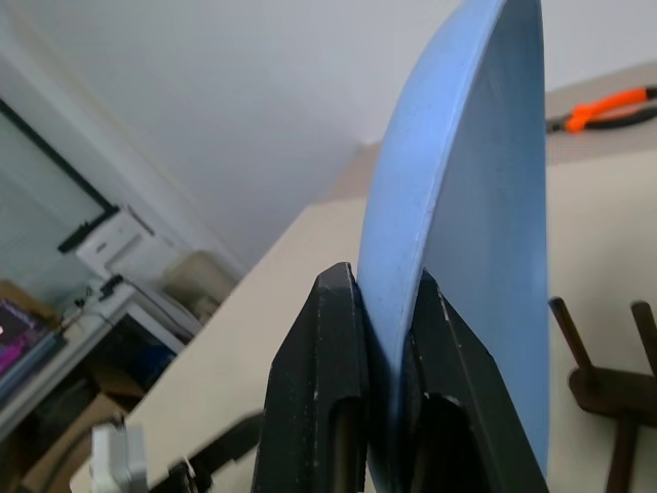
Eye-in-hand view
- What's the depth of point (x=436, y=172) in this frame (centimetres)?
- Approx. 6.4 centimetres.
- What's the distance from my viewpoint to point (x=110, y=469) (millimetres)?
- Approx. 228 millimetres.
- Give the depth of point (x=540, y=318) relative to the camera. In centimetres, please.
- Approx. 20.0 centimetres.
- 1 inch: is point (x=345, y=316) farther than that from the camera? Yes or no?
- Yes.
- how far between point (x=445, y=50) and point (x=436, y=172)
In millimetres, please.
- Approx. 30 millimetres.
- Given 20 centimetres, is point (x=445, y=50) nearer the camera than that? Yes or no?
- Yes.
